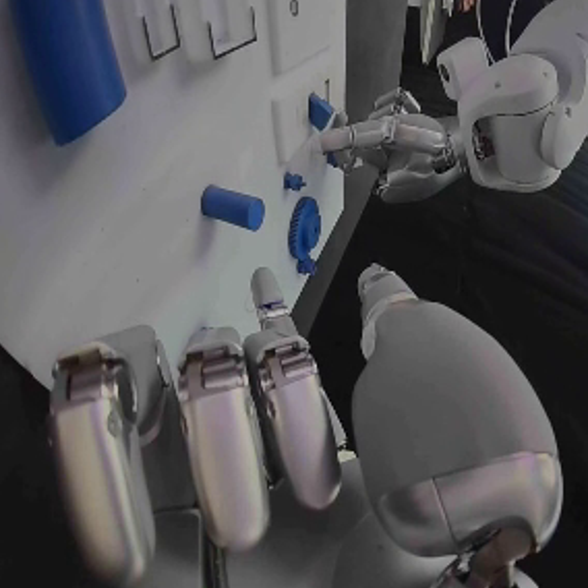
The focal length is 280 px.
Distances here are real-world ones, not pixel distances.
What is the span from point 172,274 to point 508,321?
1018 millimetres

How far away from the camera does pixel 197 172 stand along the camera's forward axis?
0.16m

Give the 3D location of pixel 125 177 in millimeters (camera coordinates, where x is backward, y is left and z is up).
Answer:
(-120, 83, 44)

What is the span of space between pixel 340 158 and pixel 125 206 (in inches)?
10.06

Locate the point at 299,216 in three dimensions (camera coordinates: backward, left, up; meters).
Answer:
(-0.299, -0.005, 0.067)

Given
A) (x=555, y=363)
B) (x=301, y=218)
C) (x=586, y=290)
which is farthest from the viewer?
(x=586, y=290)

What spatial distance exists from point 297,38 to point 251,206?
0.15 meters

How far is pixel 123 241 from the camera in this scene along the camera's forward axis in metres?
0.13

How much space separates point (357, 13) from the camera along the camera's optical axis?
30.2cm

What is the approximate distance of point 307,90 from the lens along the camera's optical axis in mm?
241

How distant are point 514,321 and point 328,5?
0.97 meters

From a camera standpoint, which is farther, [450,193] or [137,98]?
[450,193]

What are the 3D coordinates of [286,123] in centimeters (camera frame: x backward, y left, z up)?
(-22.9, 1.0, 12.0)

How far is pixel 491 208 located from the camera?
3.558 ft

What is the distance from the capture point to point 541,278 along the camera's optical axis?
2.773ft

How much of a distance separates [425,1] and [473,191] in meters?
0.94

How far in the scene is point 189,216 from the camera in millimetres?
163

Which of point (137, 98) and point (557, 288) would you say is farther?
point (557, 288)

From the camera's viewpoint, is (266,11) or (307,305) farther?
(307,305)

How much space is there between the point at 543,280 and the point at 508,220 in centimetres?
31.3

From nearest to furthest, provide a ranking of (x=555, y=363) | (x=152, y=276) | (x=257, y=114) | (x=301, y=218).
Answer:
(x=152, y=276), (x=257, y=114), (x=301, y=218), (x=555, y=363)

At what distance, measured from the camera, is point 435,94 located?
1.87m

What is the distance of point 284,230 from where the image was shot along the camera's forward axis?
0.29 metres
